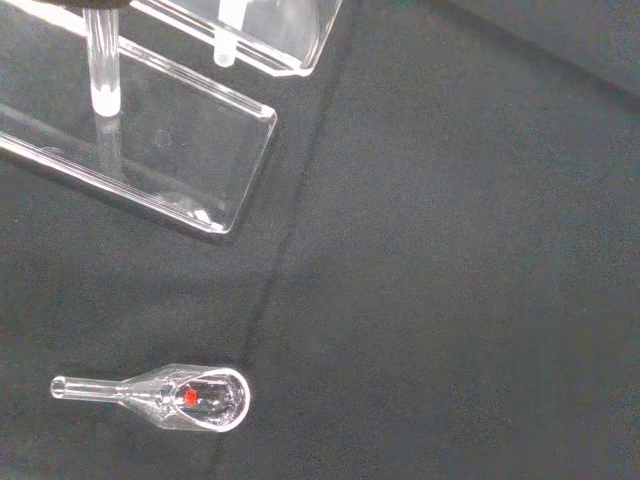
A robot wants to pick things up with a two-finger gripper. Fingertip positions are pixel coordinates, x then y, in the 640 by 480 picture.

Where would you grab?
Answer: [[177, 323], [215, 472]]

